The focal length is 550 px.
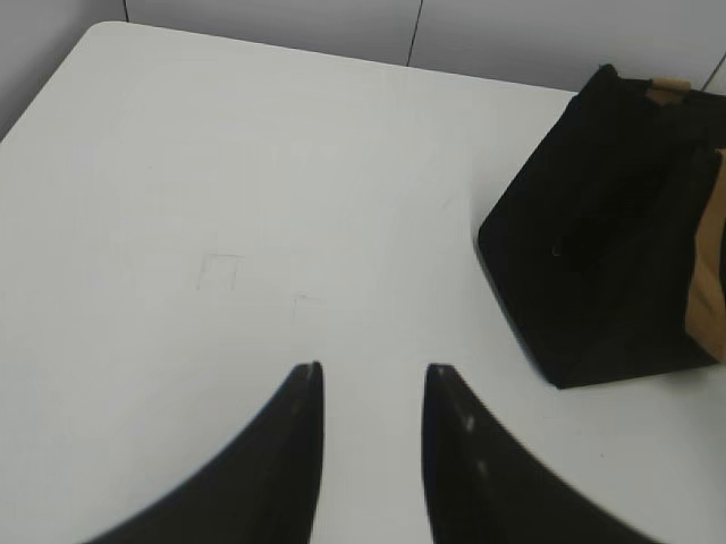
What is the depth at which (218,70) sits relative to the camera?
23.94 inches

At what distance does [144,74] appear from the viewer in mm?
581

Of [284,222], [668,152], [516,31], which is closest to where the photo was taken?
[668,152]

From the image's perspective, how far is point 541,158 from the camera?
0.408 meters

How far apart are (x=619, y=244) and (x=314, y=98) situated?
1.215 feet

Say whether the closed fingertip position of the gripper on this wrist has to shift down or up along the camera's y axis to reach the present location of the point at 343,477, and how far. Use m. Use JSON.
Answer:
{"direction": "down", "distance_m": 0.097}

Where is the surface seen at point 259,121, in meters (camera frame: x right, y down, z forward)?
(-0.107, -0.134, 0.555)

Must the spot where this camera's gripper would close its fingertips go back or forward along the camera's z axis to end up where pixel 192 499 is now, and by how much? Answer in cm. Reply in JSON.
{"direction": "back", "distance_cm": 5.0}

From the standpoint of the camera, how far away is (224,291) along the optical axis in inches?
15.88

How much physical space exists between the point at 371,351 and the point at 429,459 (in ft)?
0.930

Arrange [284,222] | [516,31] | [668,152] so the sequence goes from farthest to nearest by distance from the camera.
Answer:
1. [516,31]
2. [284,222]
3. [668,152]

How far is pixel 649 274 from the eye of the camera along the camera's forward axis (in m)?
0.338

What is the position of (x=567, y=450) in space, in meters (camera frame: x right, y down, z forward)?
(0.134, 0.129, 0.372)

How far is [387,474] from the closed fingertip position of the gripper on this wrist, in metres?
0.234

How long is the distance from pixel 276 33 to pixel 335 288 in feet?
1.400

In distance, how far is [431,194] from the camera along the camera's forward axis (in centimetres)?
52.6

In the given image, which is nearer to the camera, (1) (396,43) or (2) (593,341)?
(2) (593,341)

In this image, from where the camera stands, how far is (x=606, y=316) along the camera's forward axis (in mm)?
360

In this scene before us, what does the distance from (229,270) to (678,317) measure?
0.315 metres

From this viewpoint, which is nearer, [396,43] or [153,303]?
[153,303]

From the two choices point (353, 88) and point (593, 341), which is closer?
point (593, 341)

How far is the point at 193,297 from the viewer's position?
0.395m

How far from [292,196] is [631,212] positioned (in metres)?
0.271

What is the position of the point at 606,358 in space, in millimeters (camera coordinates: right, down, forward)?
(167, 71, 390)

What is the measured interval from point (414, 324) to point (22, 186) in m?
0.325

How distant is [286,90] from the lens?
60.4cm

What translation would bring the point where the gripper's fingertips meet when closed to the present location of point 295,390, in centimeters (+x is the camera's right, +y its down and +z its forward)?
(-1.5, -0.8, -1.7)
